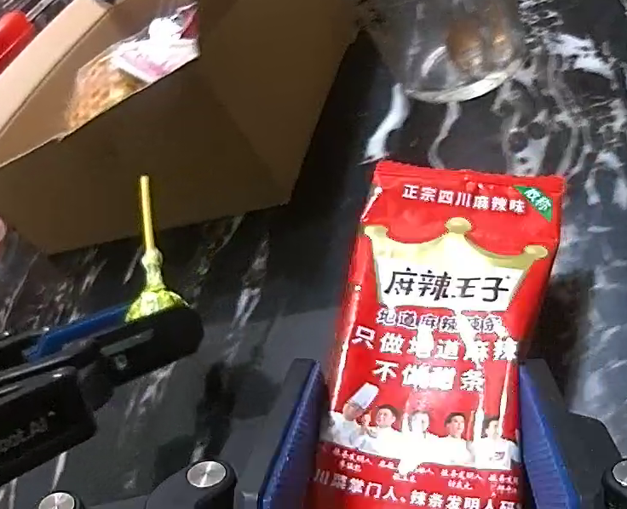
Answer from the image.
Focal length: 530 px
Compute the depth of the spot at (158, 306) in camera coordinates. No need to be exact. Tell me briefly.
Maybe 19 centimetres.
Compute the depth of the spot at (192, 64) in camera coordinates. No need to be exact. Tell me briefly.
Maybe 20 centimetres.
Compute the depth of the spot at (532, 212) in camera coordinates. No need to be exact. Tell me briefly.
Maybe 14 centimetres.
Compute the depth of the spot at (491, 274) in camera coordinates. No need to be exact. Tell me briefly.
Maybe 13 centimetres.
Compute the depth of the spot at (138, 174) in camera coordinates. No need to be exact. Tell me briefly.
Maybe 26 centimetres.
